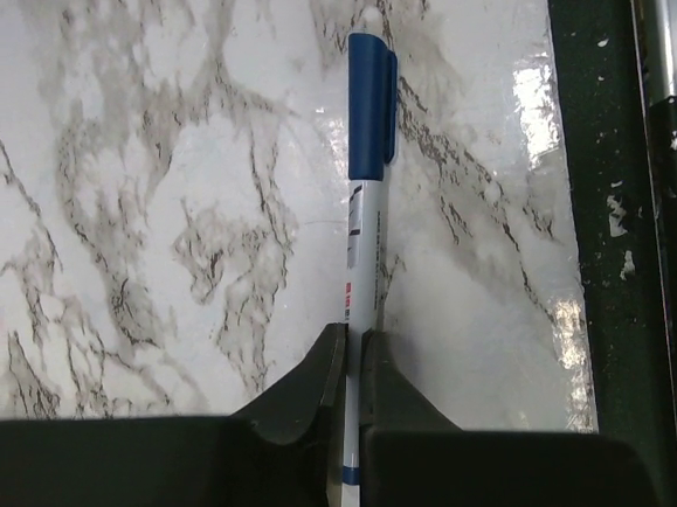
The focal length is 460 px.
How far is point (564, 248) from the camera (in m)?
0.143
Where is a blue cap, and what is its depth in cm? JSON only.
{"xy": [372, 61], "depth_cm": 13.4}
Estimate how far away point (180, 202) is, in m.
0.158
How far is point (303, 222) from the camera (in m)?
0.153
